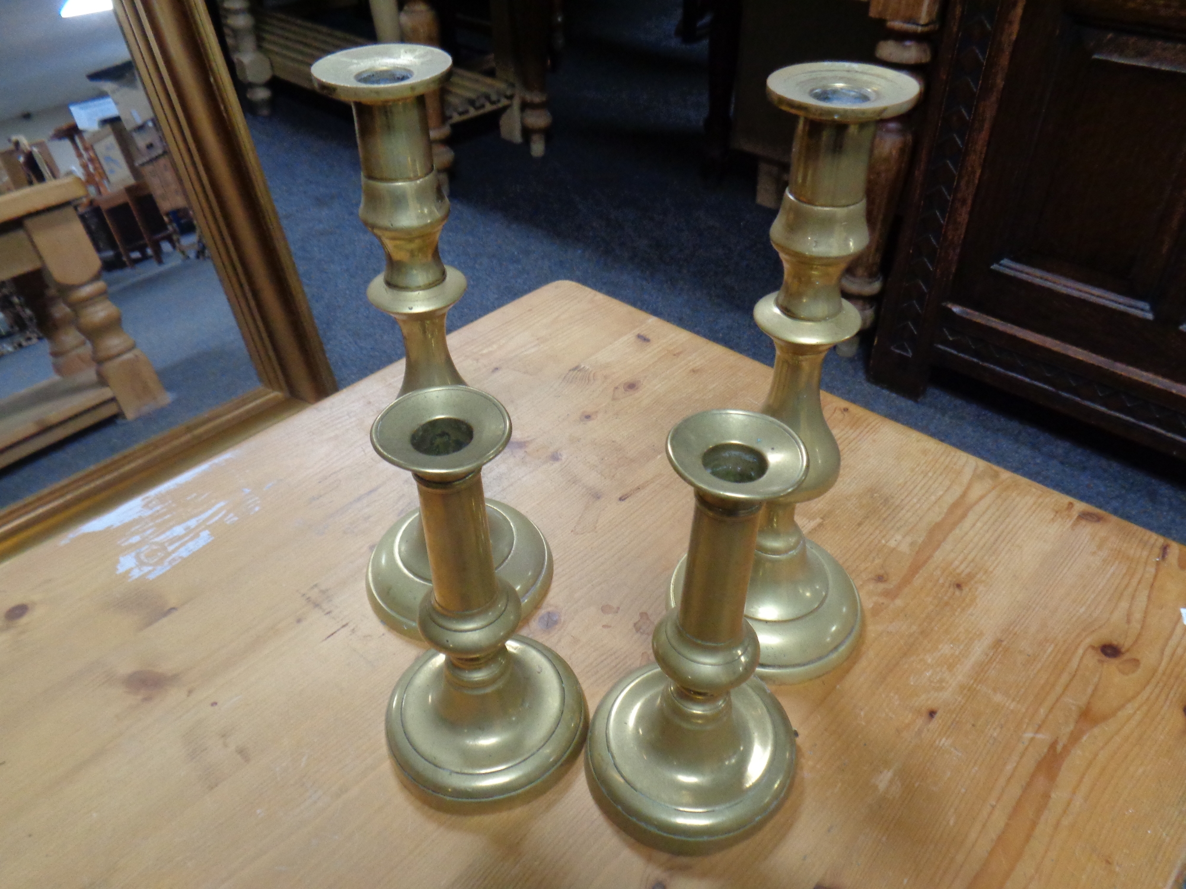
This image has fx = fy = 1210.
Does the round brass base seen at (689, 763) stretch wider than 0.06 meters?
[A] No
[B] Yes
B
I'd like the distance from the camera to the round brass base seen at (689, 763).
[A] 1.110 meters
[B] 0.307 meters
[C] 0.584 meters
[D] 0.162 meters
C
